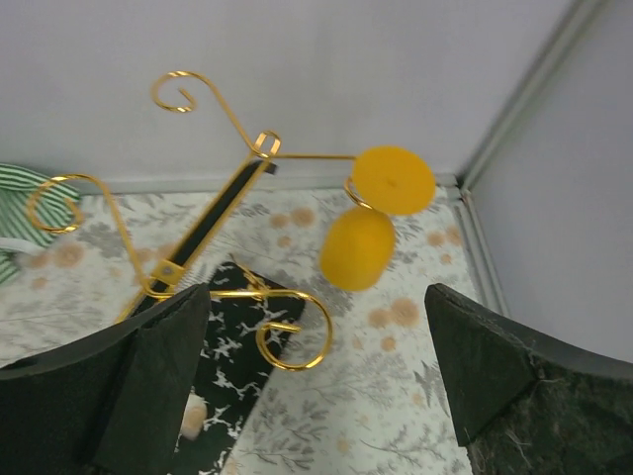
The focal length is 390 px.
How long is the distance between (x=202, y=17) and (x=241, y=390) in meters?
0.440

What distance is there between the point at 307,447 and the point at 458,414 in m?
0.422

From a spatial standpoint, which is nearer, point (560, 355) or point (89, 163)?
point (560, 355)

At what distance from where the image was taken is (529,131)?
56.1 centimetres

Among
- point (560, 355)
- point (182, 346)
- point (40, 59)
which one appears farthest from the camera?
point (40, 59)

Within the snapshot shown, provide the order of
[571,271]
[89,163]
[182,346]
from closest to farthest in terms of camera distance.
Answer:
1. [182,346]
2. [571,271]
3. [89,163]

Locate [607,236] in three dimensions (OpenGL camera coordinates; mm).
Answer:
(332, 7, -441)

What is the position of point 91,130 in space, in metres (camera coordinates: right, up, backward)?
(-0.327, 0.160, -0.548)

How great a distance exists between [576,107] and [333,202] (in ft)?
1.185

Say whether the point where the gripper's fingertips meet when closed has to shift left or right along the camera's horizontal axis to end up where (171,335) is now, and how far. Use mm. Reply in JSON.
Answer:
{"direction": "left", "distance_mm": 42}

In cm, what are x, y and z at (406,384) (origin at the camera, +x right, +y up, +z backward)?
(11.7, -19.5, -52.7)

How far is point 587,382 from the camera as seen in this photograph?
60mm

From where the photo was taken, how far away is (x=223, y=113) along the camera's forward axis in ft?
1.790

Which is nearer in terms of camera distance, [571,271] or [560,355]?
[560,355]

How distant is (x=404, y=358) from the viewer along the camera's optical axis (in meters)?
0.543

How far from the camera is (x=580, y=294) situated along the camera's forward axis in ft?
1.589

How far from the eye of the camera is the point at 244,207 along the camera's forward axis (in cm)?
63.8

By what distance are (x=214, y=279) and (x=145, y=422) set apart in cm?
47.3

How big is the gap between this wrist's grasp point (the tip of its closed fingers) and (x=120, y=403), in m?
0.080

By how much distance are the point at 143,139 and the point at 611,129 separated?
0.608 meters

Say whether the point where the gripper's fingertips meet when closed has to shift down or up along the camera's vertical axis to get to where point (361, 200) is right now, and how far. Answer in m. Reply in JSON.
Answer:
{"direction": "up", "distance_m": 0.054}

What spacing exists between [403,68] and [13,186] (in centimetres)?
60.3

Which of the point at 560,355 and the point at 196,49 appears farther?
the point at 196,49

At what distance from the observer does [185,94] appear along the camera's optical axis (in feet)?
1.617

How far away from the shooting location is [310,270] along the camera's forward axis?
59.5cm

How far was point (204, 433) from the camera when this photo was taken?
46.1 centimetres

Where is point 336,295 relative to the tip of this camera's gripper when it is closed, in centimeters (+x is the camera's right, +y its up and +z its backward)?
(2.6, -6.1, -43.0)
